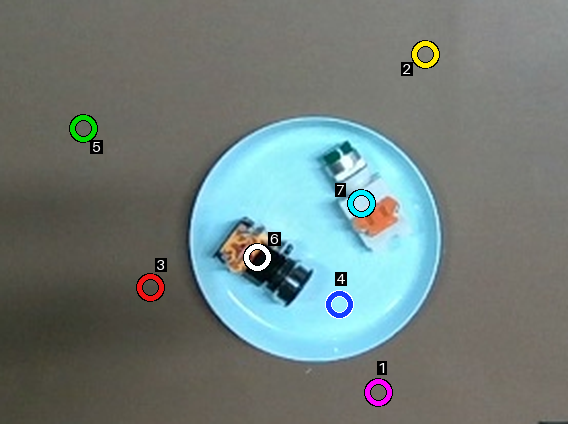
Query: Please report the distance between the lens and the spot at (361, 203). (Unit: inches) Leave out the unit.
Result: 22.3
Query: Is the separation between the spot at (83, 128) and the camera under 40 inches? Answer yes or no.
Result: Yes.
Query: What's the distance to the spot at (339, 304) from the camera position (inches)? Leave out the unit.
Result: 24.1
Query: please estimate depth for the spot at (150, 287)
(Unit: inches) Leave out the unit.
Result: 24.5
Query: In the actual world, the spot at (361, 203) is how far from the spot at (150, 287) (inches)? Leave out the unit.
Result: 7.0
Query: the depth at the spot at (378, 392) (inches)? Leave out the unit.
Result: 24.7
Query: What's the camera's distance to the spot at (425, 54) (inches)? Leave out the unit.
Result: 22.4
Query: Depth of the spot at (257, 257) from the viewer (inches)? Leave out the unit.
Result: 23.1
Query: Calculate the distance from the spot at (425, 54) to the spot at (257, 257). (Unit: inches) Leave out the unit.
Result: 7.6
